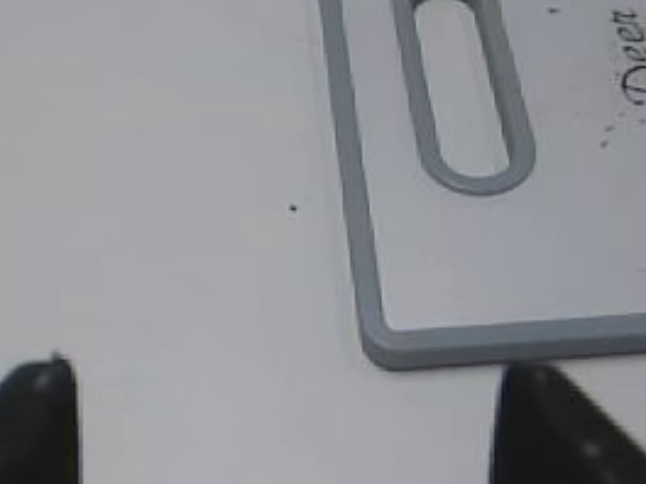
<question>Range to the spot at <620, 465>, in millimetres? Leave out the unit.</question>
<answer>99</answer>
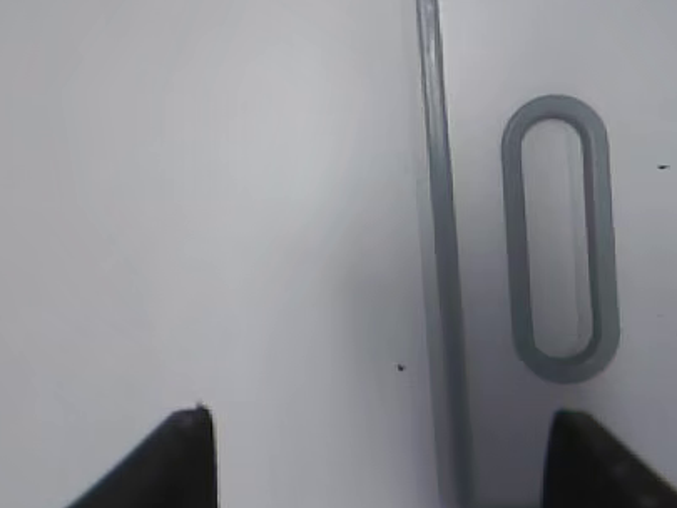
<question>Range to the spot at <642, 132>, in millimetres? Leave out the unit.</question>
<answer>310</answer>
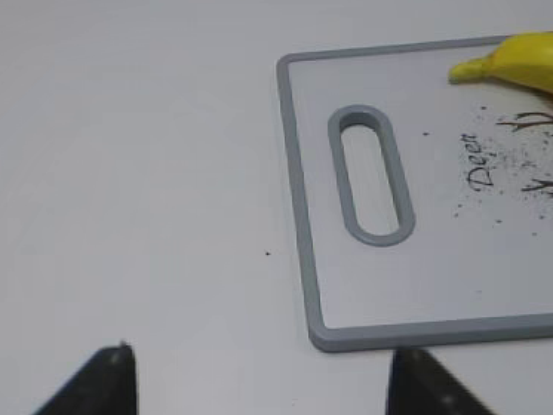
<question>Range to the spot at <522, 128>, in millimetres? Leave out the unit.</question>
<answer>461</answer>
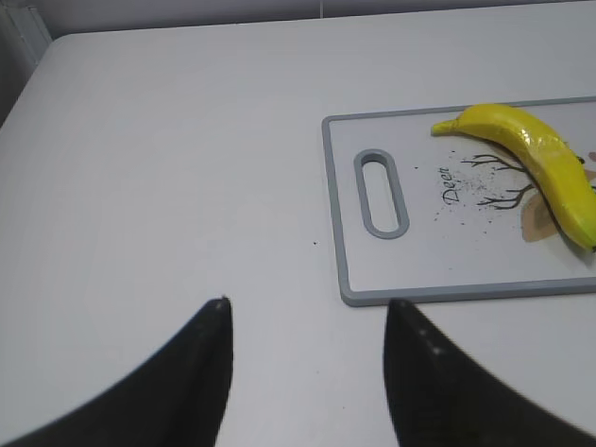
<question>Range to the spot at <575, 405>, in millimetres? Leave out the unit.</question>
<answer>319</answer>
